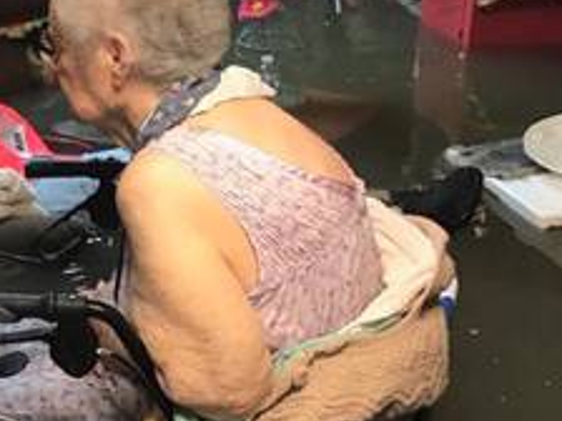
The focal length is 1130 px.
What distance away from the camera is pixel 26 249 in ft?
8.27

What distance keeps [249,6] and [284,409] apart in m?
2.99

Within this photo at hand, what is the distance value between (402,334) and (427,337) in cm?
6

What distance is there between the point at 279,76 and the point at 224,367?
233cm

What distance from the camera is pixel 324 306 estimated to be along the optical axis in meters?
1.73

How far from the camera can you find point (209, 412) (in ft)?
5.33

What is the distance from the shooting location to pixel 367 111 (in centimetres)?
352

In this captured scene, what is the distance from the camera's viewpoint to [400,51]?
4.11 metres

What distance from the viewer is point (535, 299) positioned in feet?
8.16

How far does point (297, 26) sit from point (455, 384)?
2429 millimetres

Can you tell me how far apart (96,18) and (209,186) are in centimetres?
31

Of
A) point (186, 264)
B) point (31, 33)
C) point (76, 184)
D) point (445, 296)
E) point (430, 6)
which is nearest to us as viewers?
point (186, 264)

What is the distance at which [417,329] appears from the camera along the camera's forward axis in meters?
1.82

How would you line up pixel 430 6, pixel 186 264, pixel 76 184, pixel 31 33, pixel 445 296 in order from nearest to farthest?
1. pixel 186 264
2. pixel 445 296
3. pixel 76 184
4. pixel 31 33
5. pixel 430 6

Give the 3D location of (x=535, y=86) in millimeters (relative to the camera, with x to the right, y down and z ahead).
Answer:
(842, -414, 3835)

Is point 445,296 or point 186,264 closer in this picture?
point 186,264

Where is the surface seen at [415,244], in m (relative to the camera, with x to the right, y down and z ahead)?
(0.22, 0.06, 1.93)

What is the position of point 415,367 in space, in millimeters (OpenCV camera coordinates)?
(206, 243, 1776)

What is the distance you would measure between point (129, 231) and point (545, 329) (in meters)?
1.12

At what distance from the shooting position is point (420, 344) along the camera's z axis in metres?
1.80

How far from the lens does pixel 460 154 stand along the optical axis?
124 inches

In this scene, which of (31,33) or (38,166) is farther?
(31,33)
